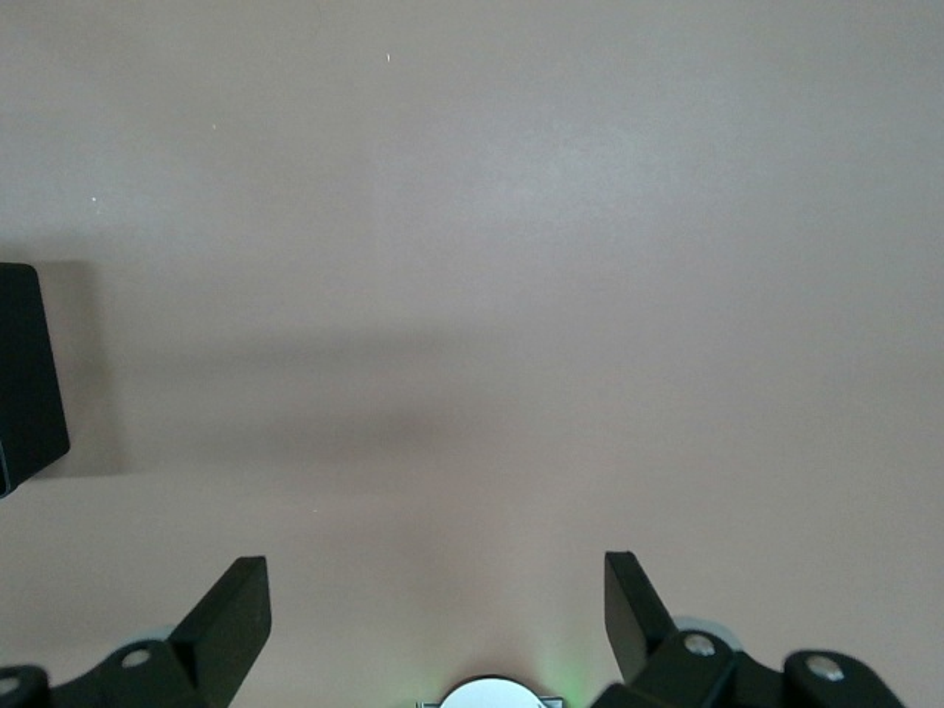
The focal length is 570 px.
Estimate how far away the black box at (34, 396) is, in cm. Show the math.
Physical size ≈ 22.0 cm
Edge pixels: (34, 269), (34, 472)
Apparent size = 472 - 269 = 203 px
Depth = focal length · physical size / apparent size = 570 · 22.0 / 203 = 61.8 cm
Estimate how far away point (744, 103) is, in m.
0.59
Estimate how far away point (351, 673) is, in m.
0.73
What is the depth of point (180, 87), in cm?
59.3
